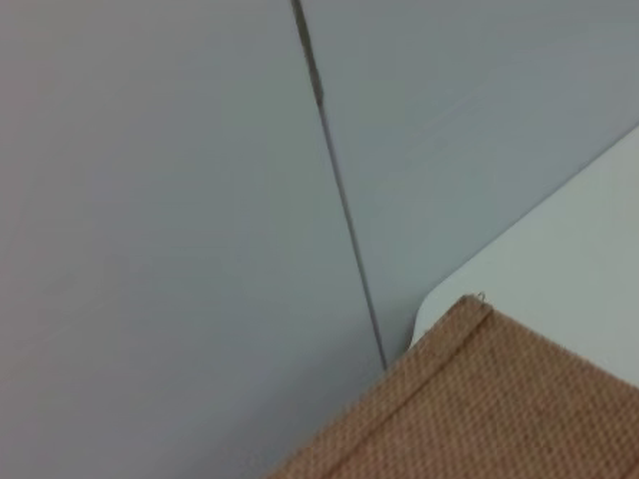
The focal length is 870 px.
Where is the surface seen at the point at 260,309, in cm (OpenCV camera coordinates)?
(-2.3, 2.8, 34.8)

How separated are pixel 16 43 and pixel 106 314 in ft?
0.309

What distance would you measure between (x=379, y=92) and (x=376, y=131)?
0.016 metres

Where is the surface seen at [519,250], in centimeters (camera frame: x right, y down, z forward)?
(10.1, 0.5, 44.7)

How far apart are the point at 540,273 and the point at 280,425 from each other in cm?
14.8

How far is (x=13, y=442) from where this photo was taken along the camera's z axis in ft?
0.938

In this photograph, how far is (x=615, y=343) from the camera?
1.197 ft

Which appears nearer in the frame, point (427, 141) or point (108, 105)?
point (108, 105)

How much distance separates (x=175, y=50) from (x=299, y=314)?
0.123 metres

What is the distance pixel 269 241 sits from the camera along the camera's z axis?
344mm

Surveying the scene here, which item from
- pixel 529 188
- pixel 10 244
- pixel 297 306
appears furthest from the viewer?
pixel 529 188

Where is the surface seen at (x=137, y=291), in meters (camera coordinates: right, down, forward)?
(-0.064, 0.018, 0.305)

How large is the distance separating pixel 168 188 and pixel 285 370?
0.101 m

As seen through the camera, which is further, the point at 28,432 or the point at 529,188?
the point at 529,188

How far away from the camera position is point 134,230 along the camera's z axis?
0.298 metres

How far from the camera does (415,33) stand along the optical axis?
1.264ft

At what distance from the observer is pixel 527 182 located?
0.467m

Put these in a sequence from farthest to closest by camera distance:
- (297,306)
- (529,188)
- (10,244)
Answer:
(529,188) → (297,306) → (10,244)

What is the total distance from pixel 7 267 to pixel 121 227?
0.133 feet

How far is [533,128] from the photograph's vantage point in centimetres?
46.2

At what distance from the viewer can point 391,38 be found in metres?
0.375

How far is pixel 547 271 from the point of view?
1.391ft

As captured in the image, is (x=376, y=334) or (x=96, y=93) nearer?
(x=96, y=93)
